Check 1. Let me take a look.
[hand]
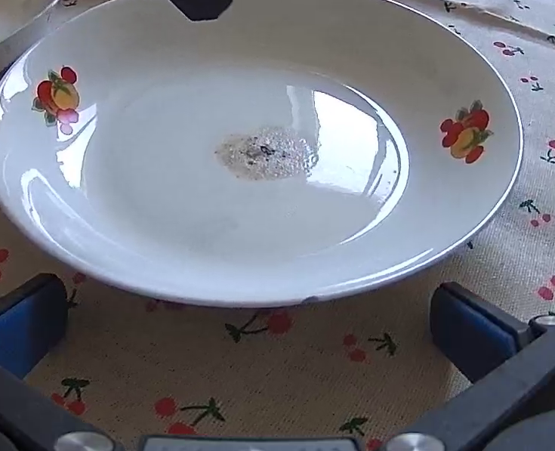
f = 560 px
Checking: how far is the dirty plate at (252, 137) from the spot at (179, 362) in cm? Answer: The actual distance between the dirty plate at (252, 137) and the spot at (179, 362) is close to 9 centimeters.
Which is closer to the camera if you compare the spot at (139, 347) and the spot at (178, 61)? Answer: For the spot at (139, 347) versus the spot at (178, 61), closer to the camera is the spot at (139, 347).
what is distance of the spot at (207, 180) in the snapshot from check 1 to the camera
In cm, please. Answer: The spot at (207, 180) in the snapshot from check 1 is at a depth of 19 centimeters.
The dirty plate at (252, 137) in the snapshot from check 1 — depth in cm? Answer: The distance between the lens and the dirty plate at (252, 137) in the snapshot from check 1 is 21 centimeters.
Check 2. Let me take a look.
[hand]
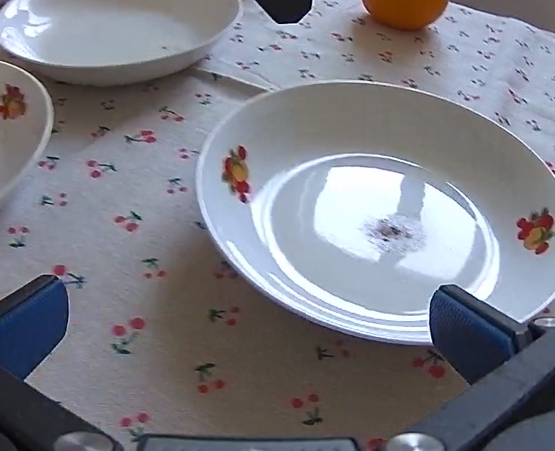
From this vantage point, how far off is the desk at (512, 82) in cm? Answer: Looking through the camera, the desk at (512, 82) is about 41 centimeters away.
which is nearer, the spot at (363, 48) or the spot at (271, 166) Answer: From the camera's viewpoint, the closer of the spot at (363, 48) and the spot at (271, 166) is the spot at (271, 166).
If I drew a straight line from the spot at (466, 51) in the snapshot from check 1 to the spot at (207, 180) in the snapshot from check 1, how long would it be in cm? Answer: The segment joining the spot at (466, 51) in the snapshot from check 1 and the spot at (207, 180) in the snapshot from check 1 has a length of 11 centimeters.
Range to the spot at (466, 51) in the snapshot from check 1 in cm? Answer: The range from the camera to the spot at (466, 51) in the snapshot from check 1 is 21 centimeters.
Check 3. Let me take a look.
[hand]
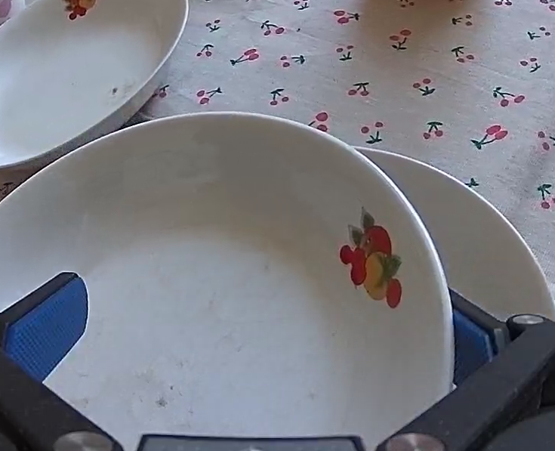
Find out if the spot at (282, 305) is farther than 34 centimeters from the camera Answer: no
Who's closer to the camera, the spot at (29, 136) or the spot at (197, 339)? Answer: In this photo, of the spot at (29, 136) and the spot at (197, 339), the one closer to the camera is the spot at (197, 339).
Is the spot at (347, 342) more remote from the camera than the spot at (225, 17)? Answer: no
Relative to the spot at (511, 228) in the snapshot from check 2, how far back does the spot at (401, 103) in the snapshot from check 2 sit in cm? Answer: The extra depth of the spot at (401, 103) in the snapshot from check 2 over the spot at (511, 228) in the snapshot from check 2 is 4 centimeters.
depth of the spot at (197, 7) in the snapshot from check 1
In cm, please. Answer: The z-distance from the camera to the spot at (197, 7) in the snapshot from check 1 is 16 centimeters.
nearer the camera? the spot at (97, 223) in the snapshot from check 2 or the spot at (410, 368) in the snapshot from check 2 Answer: Of the spot at (97, 223) in the snapshot from check 2 and the spot at (410, 368) in the snapshot from check 2, the one in front from the camera's view is the spot at (410, 368) in the snapshot from check 2.
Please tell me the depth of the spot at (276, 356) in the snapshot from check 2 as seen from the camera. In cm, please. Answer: In camera coordinates, the spot at (276, 356) in the snapshot from check 2 has a depth of 22 centimeters.
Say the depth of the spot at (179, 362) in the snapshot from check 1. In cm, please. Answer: The distance from the camera to the spot at (179, 362) in the snapshot from check 1 comes out to 15 centimeters.
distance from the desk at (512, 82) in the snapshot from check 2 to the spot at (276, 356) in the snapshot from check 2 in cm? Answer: The distance separating the desk at (512, 82) in the snapshot from check 2 and the spot at (276, 356) in the snapshot from check 2 is roughly 31 centimeters.
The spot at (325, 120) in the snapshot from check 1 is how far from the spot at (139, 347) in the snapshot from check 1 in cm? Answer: The distance from the spot at (139, 347) in the snapshot from check 1 to the spot at (325, 120) in the snapshot from check 1 is 11 centimeters.
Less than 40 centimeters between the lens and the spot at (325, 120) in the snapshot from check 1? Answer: yes
